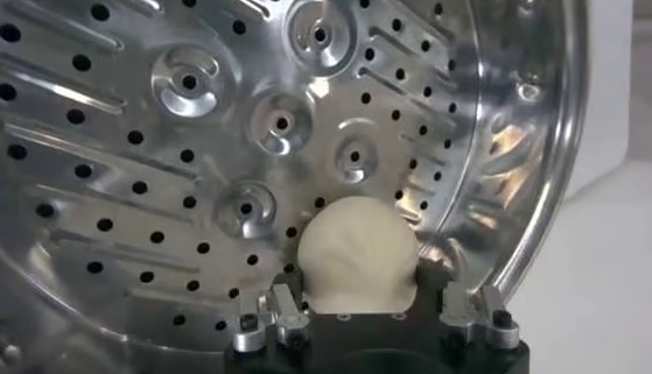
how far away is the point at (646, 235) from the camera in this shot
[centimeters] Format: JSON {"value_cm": 48.0}
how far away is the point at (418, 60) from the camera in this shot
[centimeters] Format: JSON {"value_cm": 23.8}
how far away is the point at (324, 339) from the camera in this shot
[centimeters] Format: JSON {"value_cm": 14.9}
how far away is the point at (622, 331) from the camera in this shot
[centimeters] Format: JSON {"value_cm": 38.9}
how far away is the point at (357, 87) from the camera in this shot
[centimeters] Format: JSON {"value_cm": 22.5}
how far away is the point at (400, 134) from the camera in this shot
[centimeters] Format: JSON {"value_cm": 24.7}
